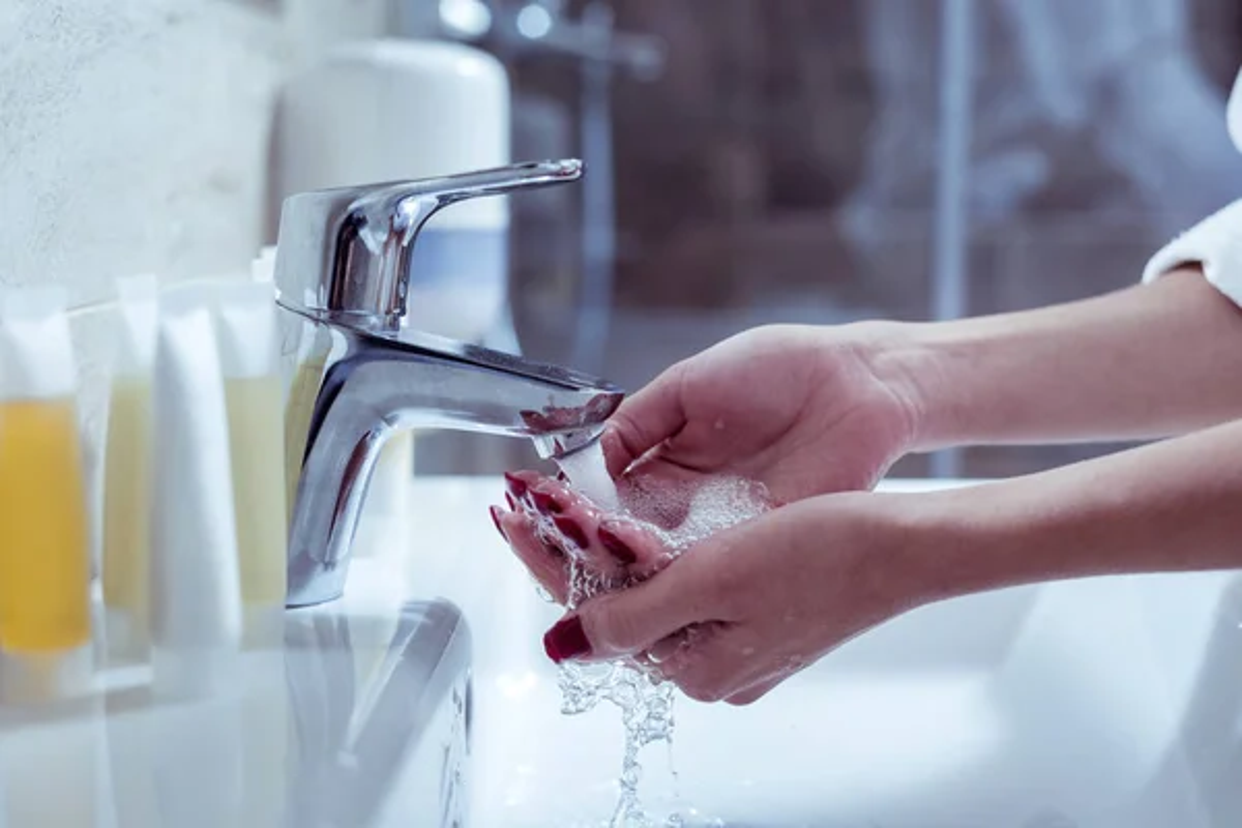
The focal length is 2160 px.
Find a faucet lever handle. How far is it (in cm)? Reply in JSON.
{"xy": [377, 239], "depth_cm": 72.8}
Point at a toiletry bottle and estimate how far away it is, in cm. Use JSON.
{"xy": [191, 510], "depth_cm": 71.9}
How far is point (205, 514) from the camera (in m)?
0.721
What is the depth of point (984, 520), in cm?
71.0
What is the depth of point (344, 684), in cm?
72.4
